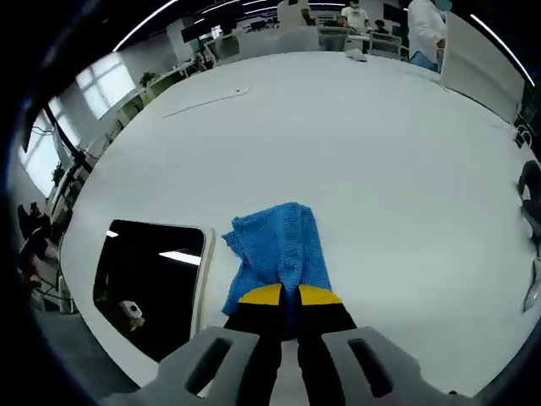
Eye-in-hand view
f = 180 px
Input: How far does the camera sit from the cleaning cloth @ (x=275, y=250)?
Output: about 12.1 centimeters
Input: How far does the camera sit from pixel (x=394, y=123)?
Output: about 22.9 centimeters
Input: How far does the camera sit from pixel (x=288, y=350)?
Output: about 10.3 centimeters
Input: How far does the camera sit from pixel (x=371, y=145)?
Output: about 20.5 centimeters
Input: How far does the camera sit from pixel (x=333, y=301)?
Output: about 8.4 centimeters
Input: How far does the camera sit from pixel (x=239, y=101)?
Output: about 33.0 centimeters
